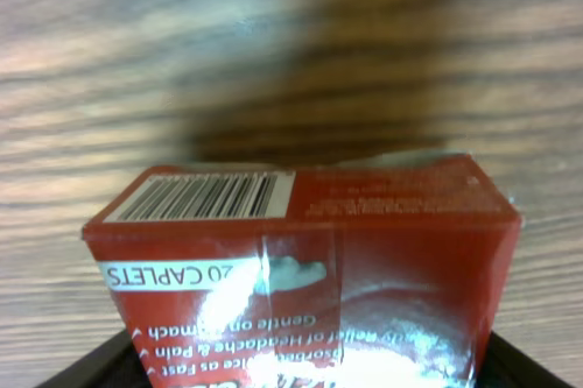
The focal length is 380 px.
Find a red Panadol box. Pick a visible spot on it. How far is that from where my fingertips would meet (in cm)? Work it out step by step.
Where the fingertips would meet: pixel (303, 327), depth ≈ 9.5 cm
Red Panadol box: pixel (306, 281), depth ≈ 6.2 cm
Ahead = object depth − fingertip depth = 6.2 − 9.5 = -3.3 cm
Right of the fingertips ≈ 0.0 cm
Down from the fingertips ≈ -2.0 cm
Distance = √(ahead² + right² + down²) = √((-3.3)² + 0.0² + (-2.0)²) = 3.9 cm
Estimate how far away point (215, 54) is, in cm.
8.8
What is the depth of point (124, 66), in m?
0.091
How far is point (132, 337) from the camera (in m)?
0.066
